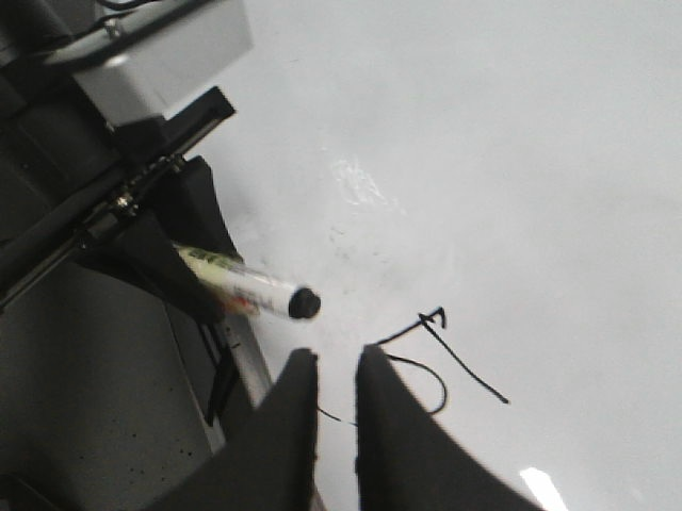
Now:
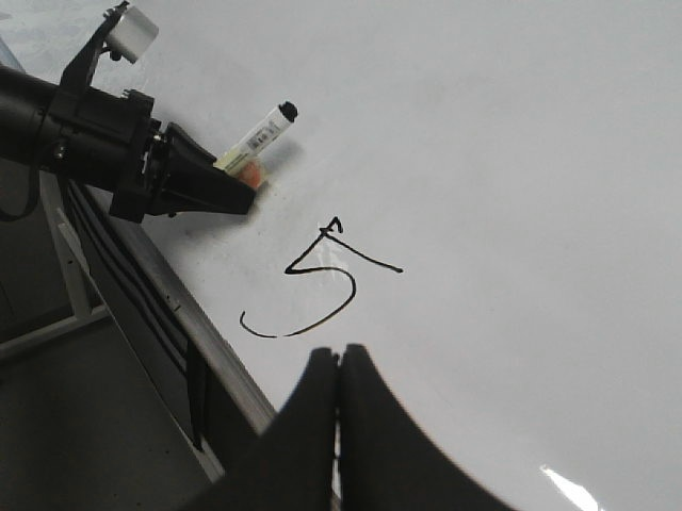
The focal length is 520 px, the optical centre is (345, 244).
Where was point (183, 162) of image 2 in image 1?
moved
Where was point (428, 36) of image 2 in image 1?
[609, 128]
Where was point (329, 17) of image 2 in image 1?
[487, 61]
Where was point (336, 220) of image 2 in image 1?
[440, 312]
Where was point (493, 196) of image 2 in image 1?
[645, 357]
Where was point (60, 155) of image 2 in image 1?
moved
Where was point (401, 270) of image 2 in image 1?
[506, 401]
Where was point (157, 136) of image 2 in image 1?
moved
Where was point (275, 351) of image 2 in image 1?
[336, 436]
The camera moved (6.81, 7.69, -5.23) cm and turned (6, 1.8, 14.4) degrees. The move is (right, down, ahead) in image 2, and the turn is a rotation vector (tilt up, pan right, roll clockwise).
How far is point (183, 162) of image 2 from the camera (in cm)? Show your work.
In image 1: it moved, so can't triangulate
Estimated depth: about 34.6 cm
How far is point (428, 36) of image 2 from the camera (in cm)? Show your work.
In image 1: (609, 128)
Lens distortion: small
Corrected for the turn = (609, 128) rotated by (-6, -1.8, -14.4) degrees = (554, 127)
Shift in x = 554 - 428 = 126 px
Pixels from centre = 554 - 345 = 209 px
Depth = (focal length * move right - pixels from centre * move ahead) / shift = (520 * 6.81 - 209 * (-5.23)) / 126 = (3541.2 - (-1093.07)) / 126 = 4634.27 / 126 = 36.8 cm
